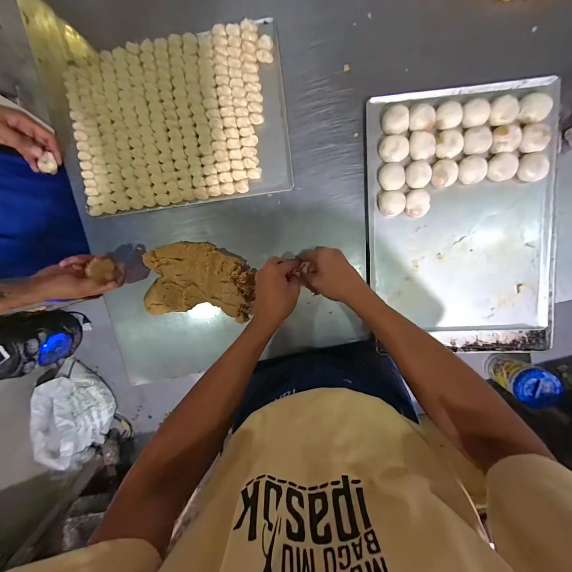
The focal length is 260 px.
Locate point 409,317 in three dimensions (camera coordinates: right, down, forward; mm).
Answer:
(255, 65, 541)

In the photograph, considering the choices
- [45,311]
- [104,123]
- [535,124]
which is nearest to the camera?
[535,124]

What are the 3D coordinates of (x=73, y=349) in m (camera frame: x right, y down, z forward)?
(-1.339, 0.403, 1.655)

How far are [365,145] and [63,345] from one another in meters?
1.91

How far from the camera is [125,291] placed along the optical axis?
2.039 feet

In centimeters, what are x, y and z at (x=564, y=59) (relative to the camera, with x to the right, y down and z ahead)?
(54.2, -44.0, 51.1)

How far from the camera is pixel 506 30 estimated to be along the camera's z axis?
1.694 ft

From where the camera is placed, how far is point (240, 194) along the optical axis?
0.57 m

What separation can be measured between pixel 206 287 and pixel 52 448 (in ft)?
6.10

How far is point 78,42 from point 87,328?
1.59 metres

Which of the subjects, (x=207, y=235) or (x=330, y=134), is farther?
(x=207, y=235)

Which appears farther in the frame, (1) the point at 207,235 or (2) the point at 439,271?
(1) the point at 207,235

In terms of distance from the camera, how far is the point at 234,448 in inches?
13.56

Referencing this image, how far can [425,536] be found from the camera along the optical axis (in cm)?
19.6

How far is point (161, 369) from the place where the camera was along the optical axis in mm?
671

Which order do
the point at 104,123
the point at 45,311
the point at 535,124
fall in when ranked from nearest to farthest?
the point at 535,124 → the point at 104,123 → the point at 45,311

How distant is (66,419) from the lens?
5.211 feet

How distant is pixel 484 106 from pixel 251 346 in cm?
60.2

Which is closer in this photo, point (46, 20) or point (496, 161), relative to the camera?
point (496, 161)

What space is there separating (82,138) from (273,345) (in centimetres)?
63.4

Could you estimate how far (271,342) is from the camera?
1.928 ft

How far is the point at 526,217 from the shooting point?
516mm

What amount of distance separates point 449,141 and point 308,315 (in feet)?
1.43
